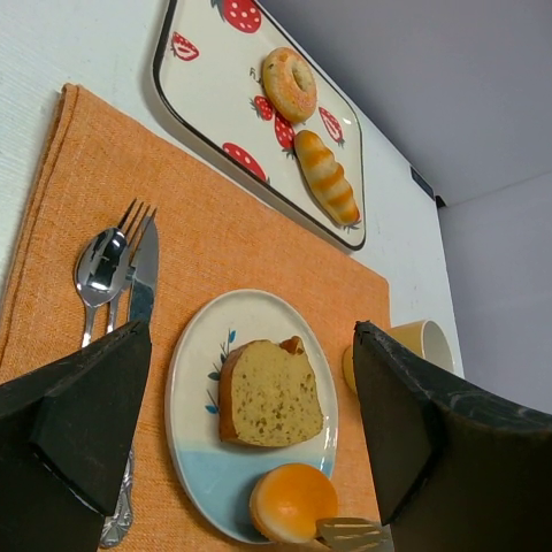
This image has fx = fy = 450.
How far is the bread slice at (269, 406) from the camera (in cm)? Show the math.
True size ≈ 8.4 cm
Edge pixels: (263, 341), (273, 446)
Size in the image = sqrt((273 - 263)^2 + (446 - 341)^2) = 105 px
Depth = focal length * true size / size in the image = 450 * 8.4 / 105 = 36.0 cm
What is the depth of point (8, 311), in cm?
25.8
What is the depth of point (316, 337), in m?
0.491
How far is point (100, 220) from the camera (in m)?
0.324
